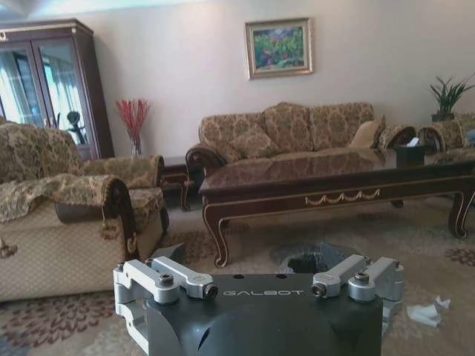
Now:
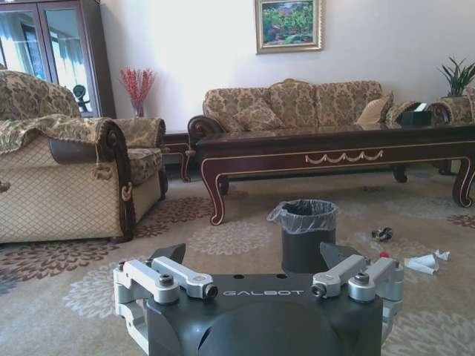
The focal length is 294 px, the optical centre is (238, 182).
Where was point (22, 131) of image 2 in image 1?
[28, 196]
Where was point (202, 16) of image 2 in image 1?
[194, 45]
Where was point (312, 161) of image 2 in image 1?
[312, 202]
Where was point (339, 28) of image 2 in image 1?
[329, 51]
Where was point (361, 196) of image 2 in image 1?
[360, 227]
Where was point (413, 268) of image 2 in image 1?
[416, 320]
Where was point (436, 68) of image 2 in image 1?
[424, 88]
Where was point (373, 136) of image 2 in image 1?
[370, 177]
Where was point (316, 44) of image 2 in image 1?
[307, 68]
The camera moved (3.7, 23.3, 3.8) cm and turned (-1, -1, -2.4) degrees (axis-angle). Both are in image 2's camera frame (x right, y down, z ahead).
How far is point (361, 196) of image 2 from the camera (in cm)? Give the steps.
Match in image 1: (360, 227)
Lens distortion: small
With the camera's turn undone = (360, 227) rotated by (1, 1, 2.4) degrees = (364, 227)
Disparity in y = 227 − 196 = 31 px
Pixels from centre = 227 − 182 = 45 px
Depth = (focal length × move down − pixels from centre × move ahead) ÷ disparity = (294 × 23.3 − 45 × 3.8) ÷ 31 = (6850.2 − 171) ÷ 31 = 6679.2 ÷ 31 = 215.5 cm
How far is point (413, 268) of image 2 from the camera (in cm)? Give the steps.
Match in image 1: (416, 320)
Lens distortion: small
With the camera's turn undone = (416, 320) rotated by (1, 1, 2.4) degrees = (416, 323)
Disparity in y = 323 − 268 = 55 px
Pixels from centre = 323 − 182 = 141 px
Depth = (focal length × move down − pixels from centre × move ahead) ÷ disparity = (294 × 23.3 − 141 × 3.8) ÷ 55 = (6850.2 − 535.8) ÷ 55 = 6314.4 ÷ 55 = 114.8 cm
